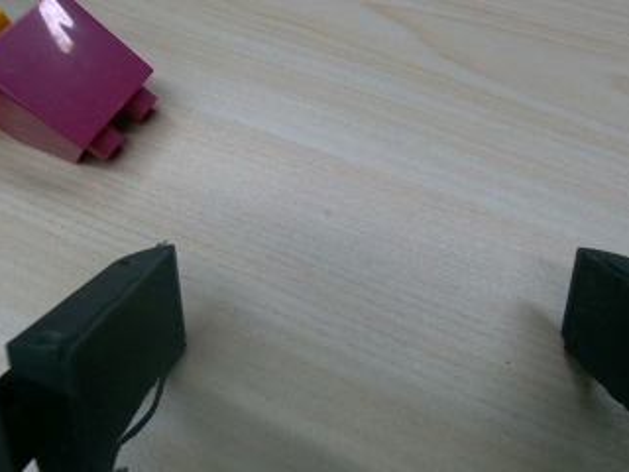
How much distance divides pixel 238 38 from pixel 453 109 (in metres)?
0.08

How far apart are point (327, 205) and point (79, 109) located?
6.9 centimetres

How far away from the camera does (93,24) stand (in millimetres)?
116

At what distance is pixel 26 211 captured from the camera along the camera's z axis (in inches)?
4.69

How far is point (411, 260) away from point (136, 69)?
0.09 m

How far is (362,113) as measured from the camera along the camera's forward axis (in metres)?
0.13

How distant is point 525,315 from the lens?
10.2cm

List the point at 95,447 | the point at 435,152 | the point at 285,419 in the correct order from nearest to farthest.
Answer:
the point at 95,447 → the point at 285,419 → the point at 435,152

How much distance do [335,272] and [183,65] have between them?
8.9cm

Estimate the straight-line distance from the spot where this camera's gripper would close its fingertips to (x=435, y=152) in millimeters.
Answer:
42

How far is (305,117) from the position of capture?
0.433ft

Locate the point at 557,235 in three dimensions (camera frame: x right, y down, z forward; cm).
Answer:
(6.6, 0.0, 11.1)

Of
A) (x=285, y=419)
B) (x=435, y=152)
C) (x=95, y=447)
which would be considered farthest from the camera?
(x=435, y=152)

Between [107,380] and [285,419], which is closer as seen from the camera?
[107,380]

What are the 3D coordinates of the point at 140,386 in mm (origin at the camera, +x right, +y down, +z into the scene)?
(-30, 26, 74)

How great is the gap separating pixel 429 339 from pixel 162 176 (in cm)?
8.5

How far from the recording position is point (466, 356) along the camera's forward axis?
0.10 metres

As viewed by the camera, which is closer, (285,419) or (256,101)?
(285,419)

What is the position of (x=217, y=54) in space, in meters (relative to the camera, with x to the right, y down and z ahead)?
(-0.033, -0.062, 0.146)

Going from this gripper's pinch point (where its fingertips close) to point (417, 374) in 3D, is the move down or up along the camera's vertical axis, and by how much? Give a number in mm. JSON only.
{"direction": "down", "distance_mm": 23}

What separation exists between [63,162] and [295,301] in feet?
0.27

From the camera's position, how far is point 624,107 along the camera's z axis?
0.428 feet

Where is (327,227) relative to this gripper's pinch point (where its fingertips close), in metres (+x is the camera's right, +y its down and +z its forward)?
(-0.011, -0.011, 0.003)

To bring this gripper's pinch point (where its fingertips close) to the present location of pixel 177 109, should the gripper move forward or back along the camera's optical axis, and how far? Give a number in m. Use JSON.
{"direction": "forward", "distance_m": 0.023}

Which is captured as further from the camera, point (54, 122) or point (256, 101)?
point (256, 101)

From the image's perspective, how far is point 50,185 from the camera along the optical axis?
0.403 feet

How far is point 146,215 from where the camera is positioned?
0.12m
